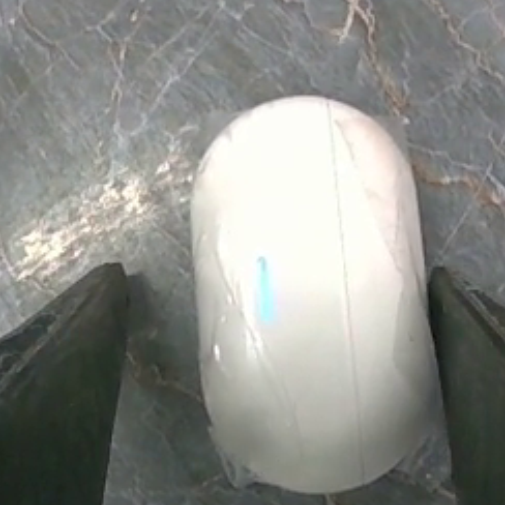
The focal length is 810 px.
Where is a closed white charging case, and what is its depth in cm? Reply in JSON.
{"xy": [313, 288], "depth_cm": 12.8}
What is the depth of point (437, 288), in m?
0.137
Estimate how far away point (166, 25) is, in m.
0.164
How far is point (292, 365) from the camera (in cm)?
12.7
